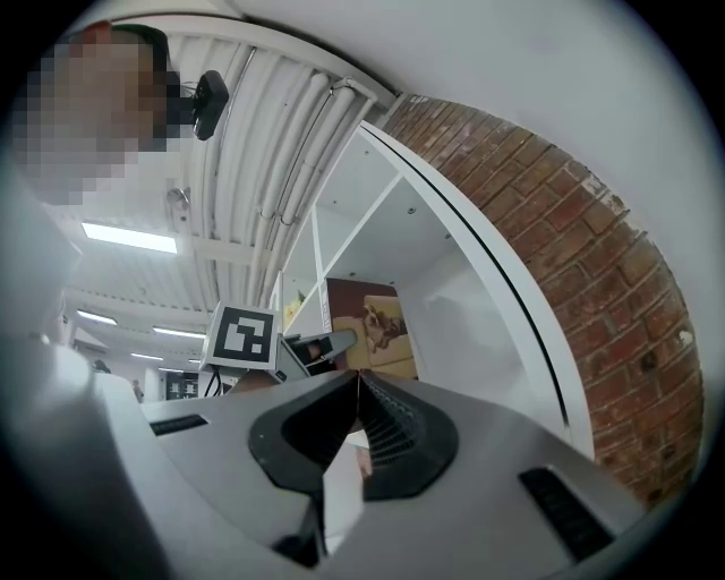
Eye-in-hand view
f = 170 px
Query: How far does the camera sit from the point at (457,197) in cm? No need to be exact. Reply in plain English.
Result: It's roughly 15 cm from the lens.
Query: Compute the depth of the point at (213,216) in camera coordinates. I need it in cm. No need to be exact. Reply in plain English.
Result: Maybe 135 cm.
Query: In this image, is the point at (296,338) over 40 cm away from the camera? Yes or no?
Result: no
Query: When you look at this photo, can you tell me which of the two, the point at (270,151) or the point at (363,181), is positioned farther away from the camera that took it? Reply in plain English.
Result: The point at (270,151) is further away.
Query: Going by depth from the camera, is the point at (270,171) the nearer one relative to the point at (207,309)? Yes or no?
Result: yes
Query: Calculate the distance from the point at (207,309) to the point at (296,338). I need it in cm. No need to be exact. Reply in plain English.
Result: Roughly 372 cm.
